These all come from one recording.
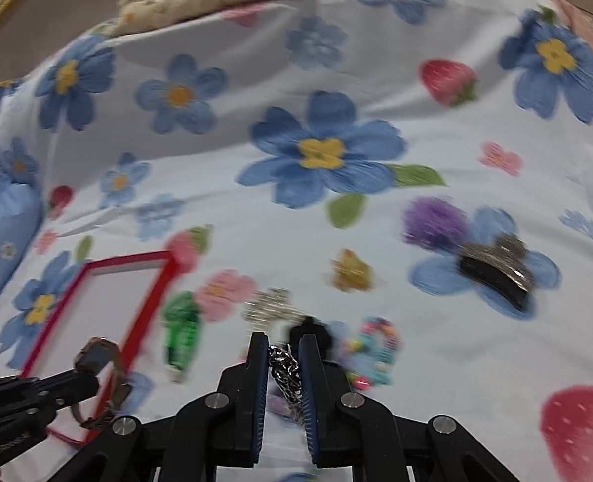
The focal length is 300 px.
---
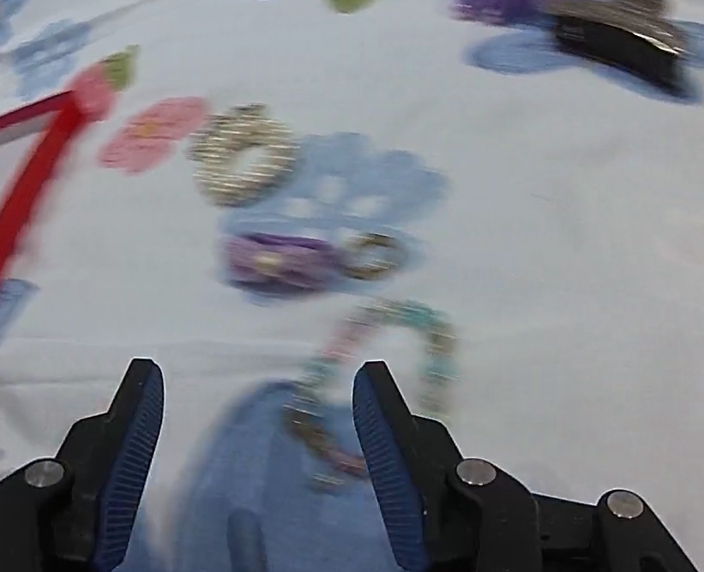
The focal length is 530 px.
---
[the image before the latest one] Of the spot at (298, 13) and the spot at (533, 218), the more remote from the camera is the spot at (298, 13).
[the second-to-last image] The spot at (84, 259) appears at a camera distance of 493 millimeters.
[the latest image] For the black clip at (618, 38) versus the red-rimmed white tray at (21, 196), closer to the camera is the black clip.
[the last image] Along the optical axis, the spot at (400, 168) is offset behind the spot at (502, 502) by 176 millimeters.
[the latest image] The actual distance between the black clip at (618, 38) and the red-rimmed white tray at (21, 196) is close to 390 millimeters.
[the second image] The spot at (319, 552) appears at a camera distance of 153 millimeters.
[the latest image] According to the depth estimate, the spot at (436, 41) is 307 millimeters from the camera.
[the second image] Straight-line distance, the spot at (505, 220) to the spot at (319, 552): 150 millimeters.
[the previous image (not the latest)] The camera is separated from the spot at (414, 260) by 315 millimeters.
